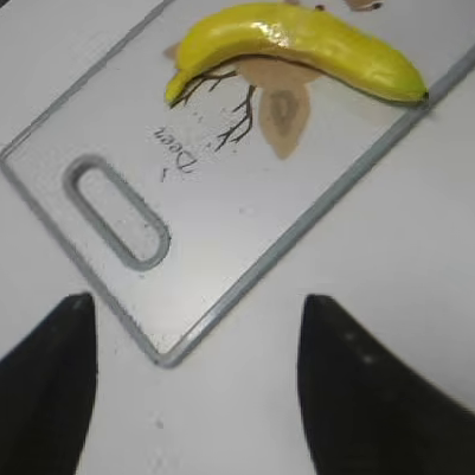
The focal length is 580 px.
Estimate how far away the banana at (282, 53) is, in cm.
41.8
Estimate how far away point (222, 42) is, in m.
0.435
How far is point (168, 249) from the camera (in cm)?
42.0
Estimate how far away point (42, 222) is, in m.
0.459
